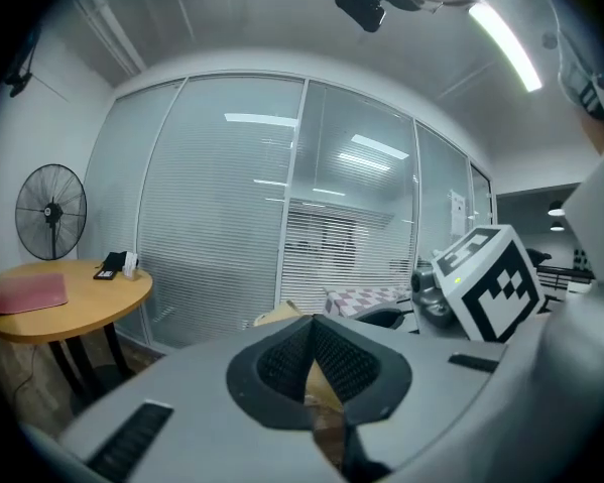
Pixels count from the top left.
(1) Is distance camera to the spot at pixel x=381, y=220 smaller than 40 cm?
Solution: No
(2) distance camera the spot at pixel x=303, y=173
(Unit: centimetres)
Solution: About 92.3 cm
(3) Please tell me the depth of the spot at pixel x=395, y=288 as seen from the camera. (Unit: centimetres)
Solution: About 94.6 cm
(4) From where this photo was taken, how far away is the spot at pixel x=376, y=258, in centimetres?
Solution: About 101.2 cm
